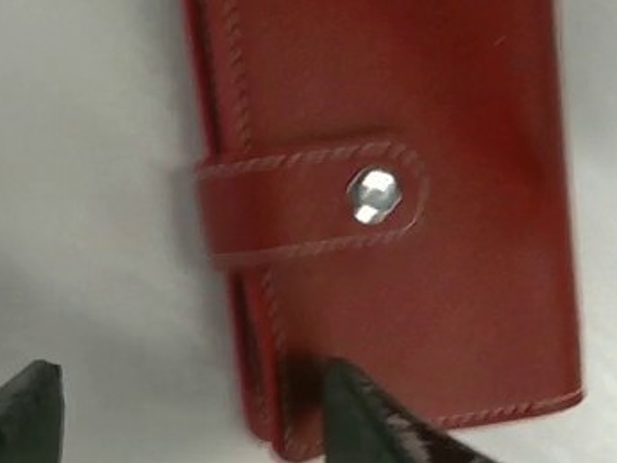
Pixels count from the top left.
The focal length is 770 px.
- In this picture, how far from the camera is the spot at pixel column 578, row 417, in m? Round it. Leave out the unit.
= 0.19
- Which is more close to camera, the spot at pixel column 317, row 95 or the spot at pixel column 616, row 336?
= spot at pixel column 317, row 95
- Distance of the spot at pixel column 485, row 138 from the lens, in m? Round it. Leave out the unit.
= 0.16
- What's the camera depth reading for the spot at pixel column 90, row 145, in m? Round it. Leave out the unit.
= 0.15
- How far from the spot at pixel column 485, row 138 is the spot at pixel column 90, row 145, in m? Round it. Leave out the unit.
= 0.08
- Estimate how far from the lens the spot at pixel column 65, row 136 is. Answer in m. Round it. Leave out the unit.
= 0.15
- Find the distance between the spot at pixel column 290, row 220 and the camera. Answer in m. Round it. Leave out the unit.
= 0.14
